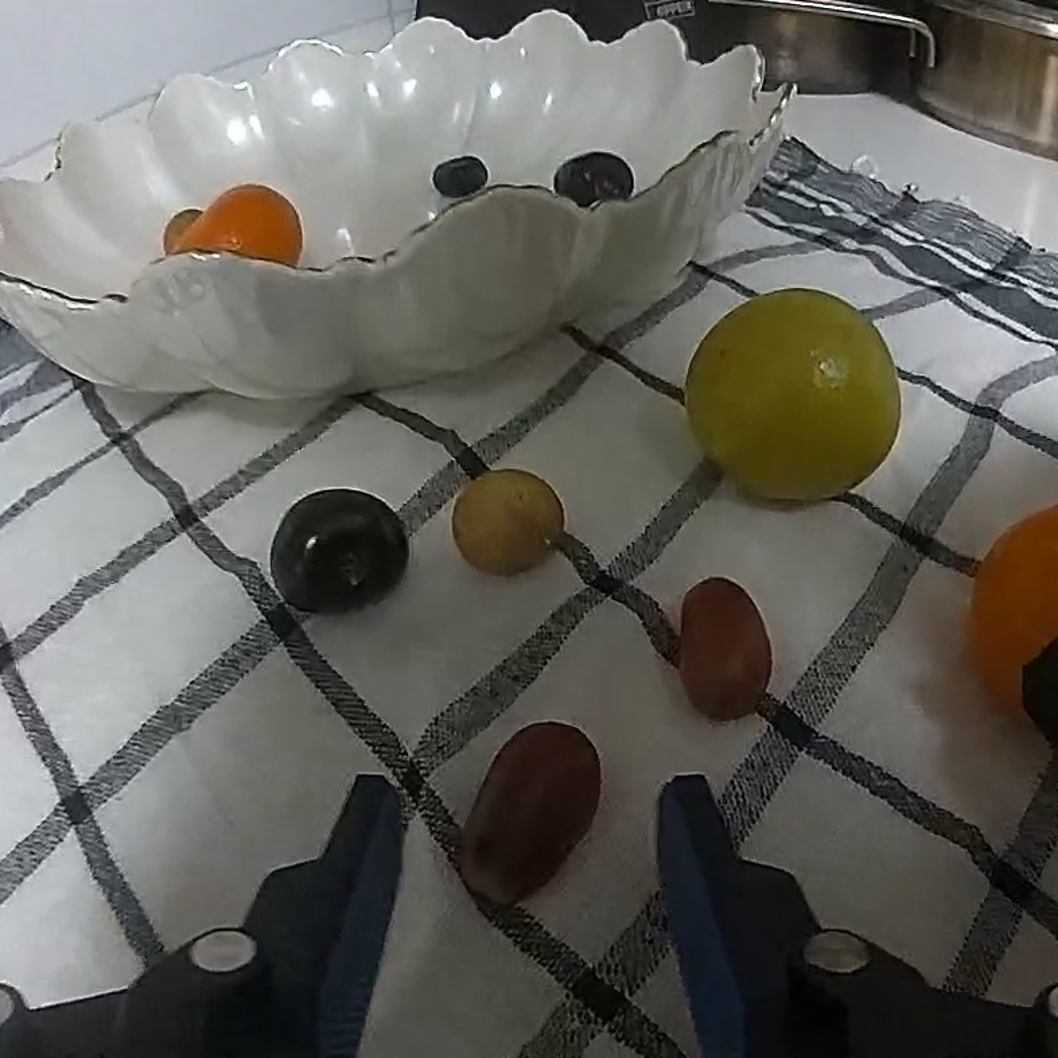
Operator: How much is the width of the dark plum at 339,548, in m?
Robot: 0.03 m
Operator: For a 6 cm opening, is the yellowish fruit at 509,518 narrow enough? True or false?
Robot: true
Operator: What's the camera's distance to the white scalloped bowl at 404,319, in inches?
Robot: 7 in
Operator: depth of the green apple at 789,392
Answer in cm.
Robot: 16 cm
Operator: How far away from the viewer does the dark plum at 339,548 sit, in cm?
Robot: 16 cm
